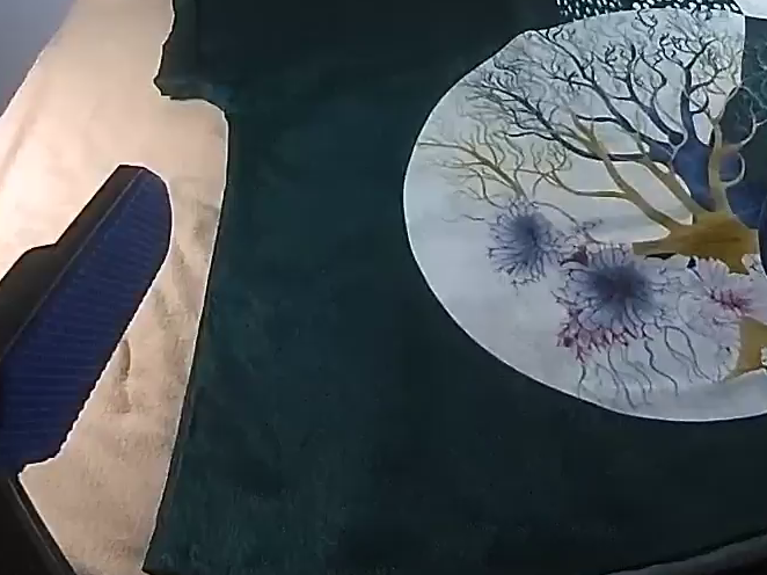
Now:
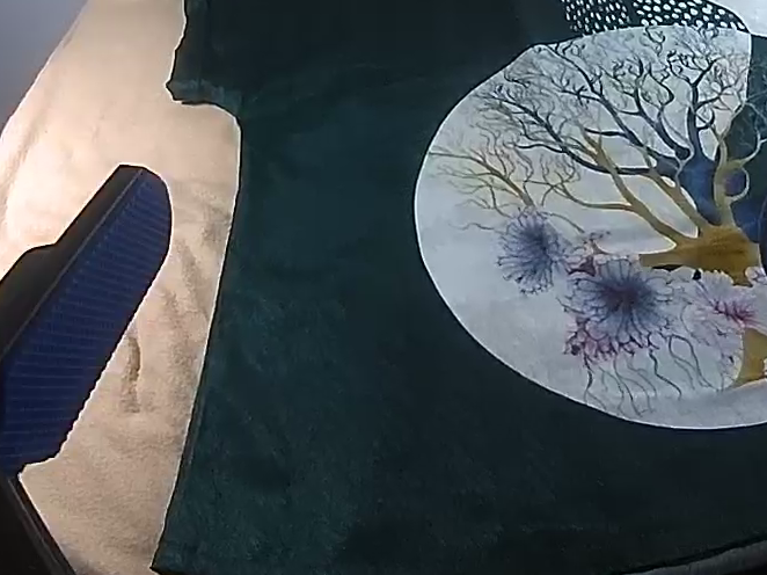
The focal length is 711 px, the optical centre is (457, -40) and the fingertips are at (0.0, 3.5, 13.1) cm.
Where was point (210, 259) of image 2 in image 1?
[199, 257]
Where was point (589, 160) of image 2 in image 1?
[580, 147]
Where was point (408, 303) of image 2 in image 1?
[402, 301]
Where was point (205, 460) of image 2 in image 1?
[195, 462]
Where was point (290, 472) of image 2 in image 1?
[282, 475]
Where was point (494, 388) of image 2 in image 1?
[488, 386]
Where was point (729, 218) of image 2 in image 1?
[724, 204]
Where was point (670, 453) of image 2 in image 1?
[666, 447]
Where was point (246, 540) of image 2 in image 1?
[238, 543]
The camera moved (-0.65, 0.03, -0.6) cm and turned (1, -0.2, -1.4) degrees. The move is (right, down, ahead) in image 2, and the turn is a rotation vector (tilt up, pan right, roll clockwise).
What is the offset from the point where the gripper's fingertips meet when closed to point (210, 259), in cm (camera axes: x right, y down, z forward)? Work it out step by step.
Same point in image 1: (199, 257)
Lens distortion: too large to triangulate
Estimated depth: about 31.3 cm
Right of the camera: about -12.2 cm
Down from the camera: about 14.7 cm
Offset = (right, down, depth) - fingertips = (-12.2, 14.7, 31.3) - (0.0, 3.5, 13.1) = (-12.2, 11.2, 18.2) cm
Between the fingers? no
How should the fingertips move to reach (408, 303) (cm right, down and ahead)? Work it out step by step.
Same point in image 1: (402, 301)
Lens distortion: too large to triangulate
Estimated depth: about 29.1 cm
Right of the camera: about -2.2 cm
Down from the camera: about 15.3 cm
Offset = (right, down, depth) - fingertips = (-2.2, 15.3, 29.1) - (0.0, 3.5, 13.1) = (-2.2, 11.8, 16.0) cm
Between the fingers? no
